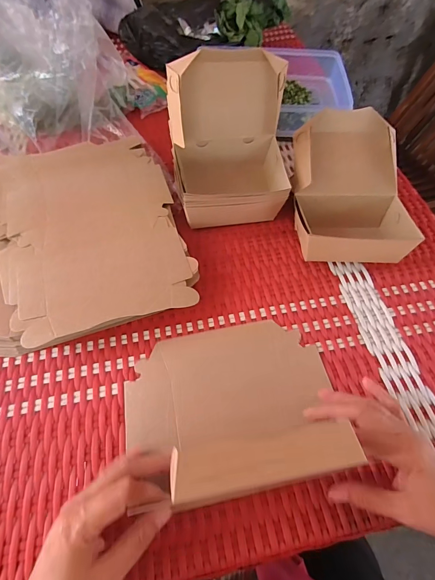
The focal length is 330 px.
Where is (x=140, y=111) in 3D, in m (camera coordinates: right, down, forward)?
(-0.146, -0.339, 0.631)

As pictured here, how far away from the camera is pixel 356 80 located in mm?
1330

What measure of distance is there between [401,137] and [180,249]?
1.11m

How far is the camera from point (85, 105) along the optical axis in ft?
1.93

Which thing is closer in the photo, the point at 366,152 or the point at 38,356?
the point at 38,356

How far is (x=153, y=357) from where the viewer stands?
0.38 m

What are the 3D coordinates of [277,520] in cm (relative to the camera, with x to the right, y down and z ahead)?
(5.3, 20.4, 29.5)

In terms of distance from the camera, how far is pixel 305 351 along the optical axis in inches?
15.14

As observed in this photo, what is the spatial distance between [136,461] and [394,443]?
0.21 metres

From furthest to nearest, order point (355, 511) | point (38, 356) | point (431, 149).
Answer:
point (431, 149), point (38, 356), point (355, 511)

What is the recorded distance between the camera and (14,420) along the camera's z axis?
339 mm

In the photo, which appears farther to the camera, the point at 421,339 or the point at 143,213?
the point at 143,213

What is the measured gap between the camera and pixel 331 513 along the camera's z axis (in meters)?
0.30

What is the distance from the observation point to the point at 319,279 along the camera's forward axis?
1.445 ft

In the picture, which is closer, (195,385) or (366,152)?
(195,385)

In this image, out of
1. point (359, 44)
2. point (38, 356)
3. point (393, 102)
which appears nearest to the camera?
point (38, 356)

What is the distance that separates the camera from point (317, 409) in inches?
12.24

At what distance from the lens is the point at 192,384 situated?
0.35 metres

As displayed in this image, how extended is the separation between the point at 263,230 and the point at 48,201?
307 millimetres

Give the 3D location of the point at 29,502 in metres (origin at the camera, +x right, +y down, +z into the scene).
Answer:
(-0.170, 0.191, 0.300)

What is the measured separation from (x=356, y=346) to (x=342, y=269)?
11.2 centimetres

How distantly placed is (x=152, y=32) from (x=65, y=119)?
254 mm

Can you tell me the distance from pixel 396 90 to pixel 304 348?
1.48m
